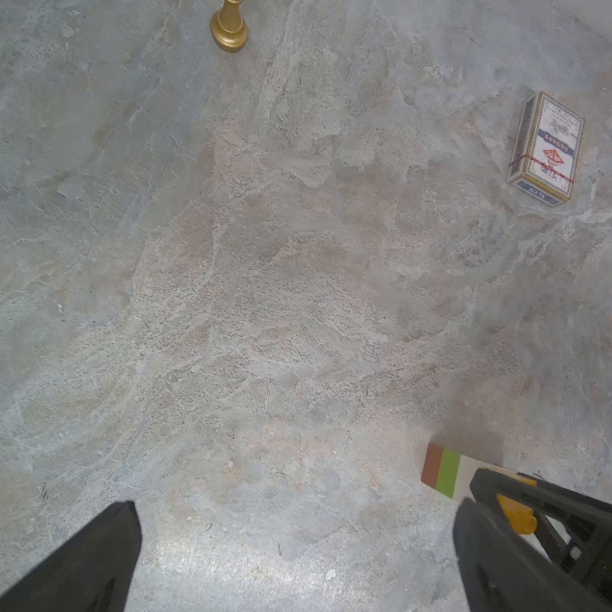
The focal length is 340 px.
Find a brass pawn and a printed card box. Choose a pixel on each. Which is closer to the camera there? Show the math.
Brass pawn: at (229, 29), depth ≈ 25.9 cm
Printed card box: at (545, 149), depth ≈ 31.8 cm
Comparison: 25.9 < 31.8
Closer to the camera: brass pawn
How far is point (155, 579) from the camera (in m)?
0.227
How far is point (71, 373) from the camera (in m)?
0.226
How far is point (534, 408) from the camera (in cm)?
31.3
